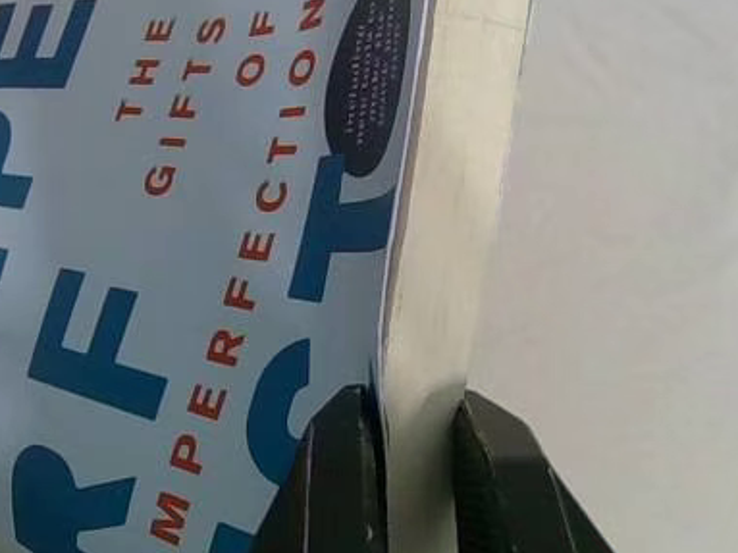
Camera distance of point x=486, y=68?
Approx. 0.102 m.
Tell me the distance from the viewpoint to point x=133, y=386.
Approx. 0.146 m.
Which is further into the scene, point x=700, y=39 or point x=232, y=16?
Point x=700, y=39.
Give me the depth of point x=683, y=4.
Approx. 0.234 m.
